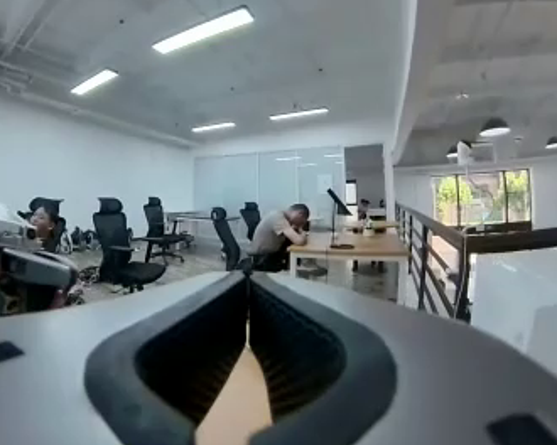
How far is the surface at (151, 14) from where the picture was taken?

2364 millimetres

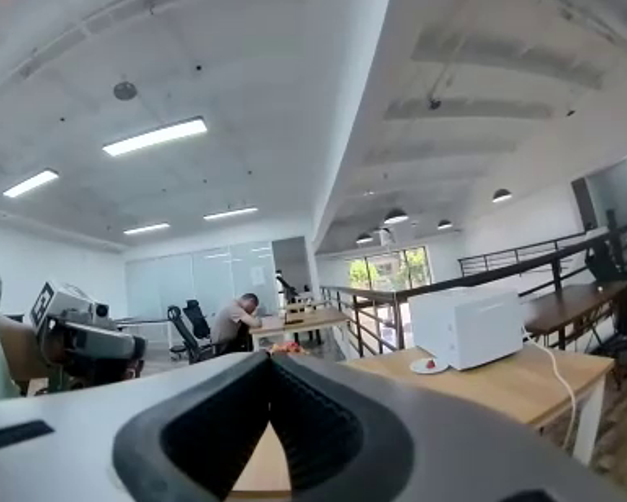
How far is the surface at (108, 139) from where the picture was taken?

2738 millimetres

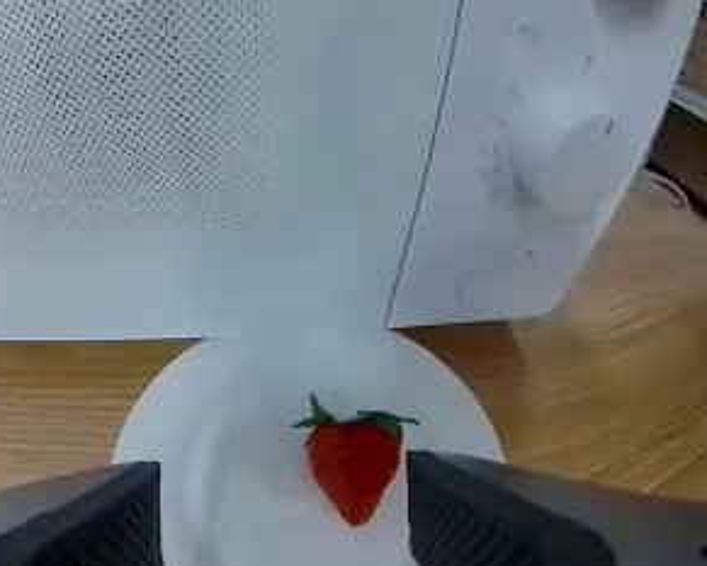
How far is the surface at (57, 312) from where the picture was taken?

121 millimetres

